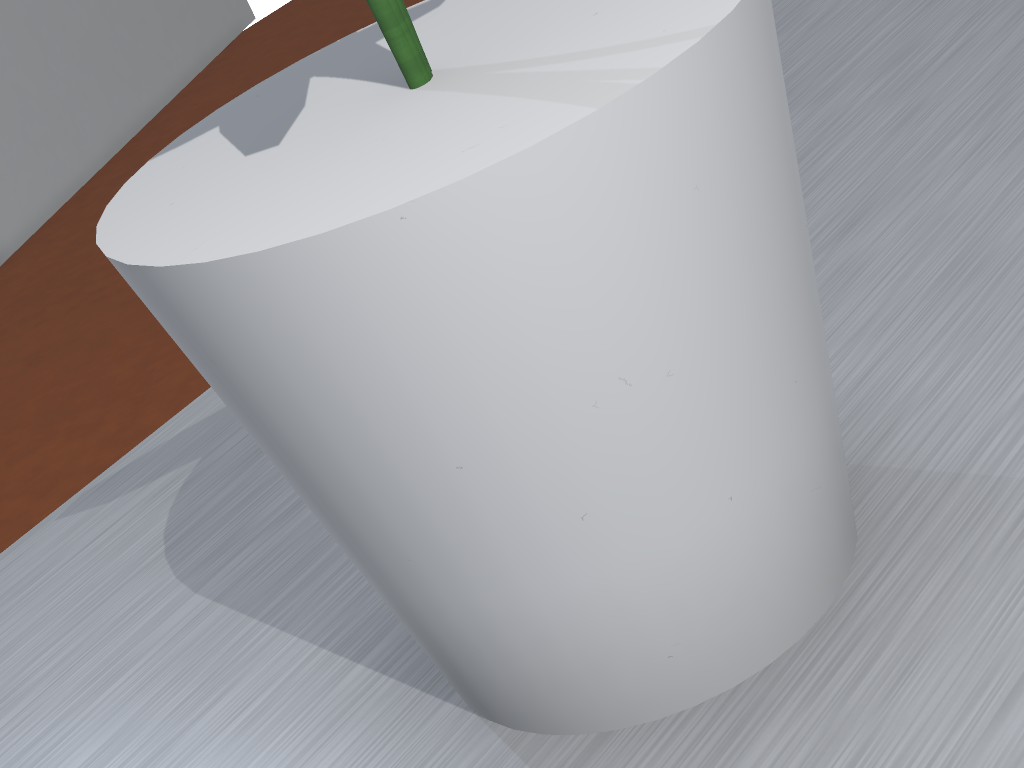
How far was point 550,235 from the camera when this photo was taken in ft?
0.865

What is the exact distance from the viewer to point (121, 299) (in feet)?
11.944

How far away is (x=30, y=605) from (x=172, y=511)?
48 millimetres

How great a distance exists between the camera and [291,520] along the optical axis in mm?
460

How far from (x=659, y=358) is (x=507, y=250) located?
0.036 m

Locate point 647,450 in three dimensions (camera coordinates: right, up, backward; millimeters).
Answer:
(23, -11, -290)

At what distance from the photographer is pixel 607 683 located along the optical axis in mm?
318

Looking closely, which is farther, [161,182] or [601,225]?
[161,182]

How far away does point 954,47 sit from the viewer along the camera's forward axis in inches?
22.45

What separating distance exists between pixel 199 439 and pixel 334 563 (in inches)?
4.84

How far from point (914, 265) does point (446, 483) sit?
0.654 ft

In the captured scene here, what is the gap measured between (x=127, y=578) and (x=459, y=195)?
0.818 feet

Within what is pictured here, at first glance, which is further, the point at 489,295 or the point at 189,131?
the point at 189,131

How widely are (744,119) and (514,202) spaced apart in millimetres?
48

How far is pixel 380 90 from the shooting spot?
32.1 centimetres

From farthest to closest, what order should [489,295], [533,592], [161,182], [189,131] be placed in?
[189,131], [161,182], [533,592], [489,295]

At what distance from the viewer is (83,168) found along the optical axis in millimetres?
4747

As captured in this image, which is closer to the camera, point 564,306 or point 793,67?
point 564,306

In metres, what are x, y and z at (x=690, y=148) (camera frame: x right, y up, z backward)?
(0.029, 0.038, -0.272)

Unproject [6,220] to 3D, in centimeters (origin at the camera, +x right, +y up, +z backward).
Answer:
(-131.2, 42.4, -437.8)

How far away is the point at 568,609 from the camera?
0.306 metres

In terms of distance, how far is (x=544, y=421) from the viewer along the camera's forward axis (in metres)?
0.281

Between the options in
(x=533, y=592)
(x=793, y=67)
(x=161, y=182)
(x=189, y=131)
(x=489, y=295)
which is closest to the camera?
(x=489, y=295)
